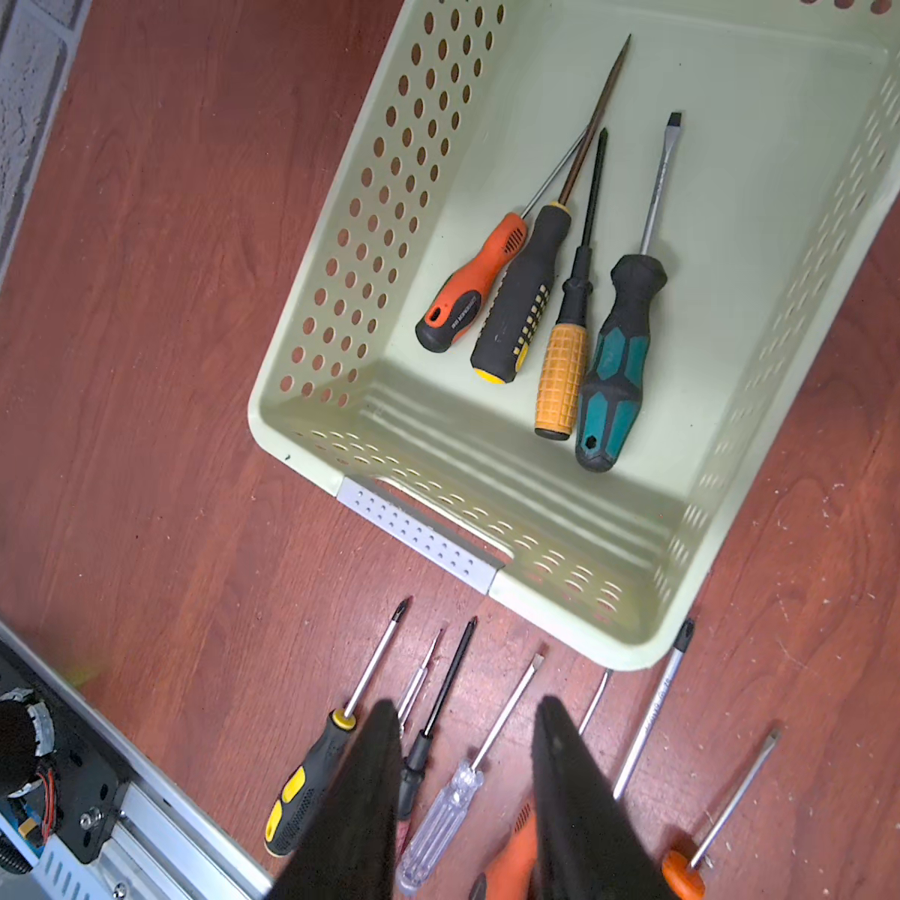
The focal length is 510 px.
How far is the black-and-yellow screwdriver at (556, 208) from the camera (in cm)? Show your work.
True span ~ 18.0 cm
Opposite edges: (488, 380), (617, 56)
Span in pixels = sqrt((617 - 488)**2 + (380 - 56)**2) = 349 px
Distance = focal length * true span / span in pixels = 510 * 18.0 / 349 = 26.3 cm
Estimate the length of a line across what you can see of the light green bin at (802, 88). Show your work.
True span ~ 21.5 cm
Opposite edges: (358, 118), (818, 346)
Span in pixels = sqrt((818 - 358)**2 + (346 - 118)**2) = 513 px
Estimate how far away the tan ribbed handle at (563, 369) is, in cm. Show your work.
True span ~ 5.6 cm
Opposite edges: (549, 438), (573, 324)
Span in pixels = sqrt((573 - 549)**2 + (438 - 324)**2) = 116 px
Distance = focal length * true span / span in pixels = 510 * 5.6 / 116 = 24.6 cm
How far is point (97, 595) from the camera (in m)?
0.388
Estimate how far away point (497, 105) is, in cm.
30.0
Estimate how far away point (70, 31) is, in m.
0.469
